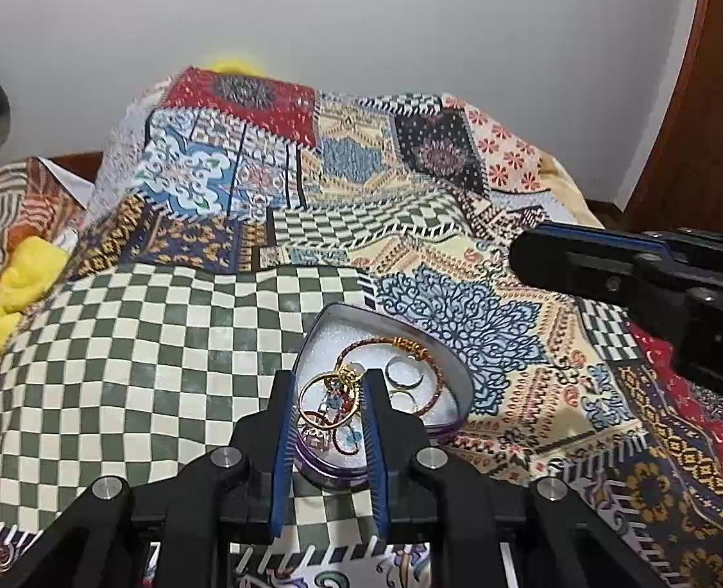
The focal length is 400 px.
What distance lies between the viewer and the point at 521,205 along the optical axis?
0.598m

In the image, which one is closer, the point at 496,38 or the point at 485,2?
the point at 485,2

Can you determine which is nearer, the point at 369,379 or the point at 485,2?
the point at 369,379

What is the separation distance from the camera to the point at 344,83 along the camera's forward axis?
49.39 inches

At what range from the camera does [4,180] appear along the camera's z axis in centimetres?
57.7

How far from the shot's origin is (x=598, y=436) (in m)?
0.197

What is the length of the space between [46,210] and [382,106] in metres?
0.715

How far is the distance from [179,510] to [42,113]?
160.7 centimetres

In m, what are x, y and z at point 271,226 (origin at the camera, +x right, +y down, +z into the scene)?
(-0.089, -0.067, 0.380)

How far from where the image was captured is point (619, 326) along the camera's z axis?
0.318 m

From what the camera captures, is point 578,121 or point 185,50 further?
point 578,121

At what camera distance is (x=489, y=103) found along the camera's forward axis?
1409 mm

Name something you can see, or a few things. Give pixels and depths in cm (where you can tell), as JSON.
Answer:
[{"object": "patchwork quilt", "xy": [228, 371], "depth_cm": 21.5}, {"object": "heart-shaped tin", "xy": [442, 367], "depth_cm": 21.7}, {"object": "white wall", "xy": [459, 30], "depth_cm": 117.0}, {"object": "gold hoop", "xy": [323, 398]}]

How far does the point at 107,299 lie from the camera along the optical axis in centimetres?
21.5

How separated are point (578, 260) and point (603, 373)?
0.197m

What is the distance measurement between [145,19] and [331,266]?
4.080 feet

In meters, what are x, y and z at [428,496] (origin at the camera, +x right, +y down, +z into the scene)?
(0.014, 0.042, 0.073)

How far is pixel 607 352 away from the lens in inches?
10.96
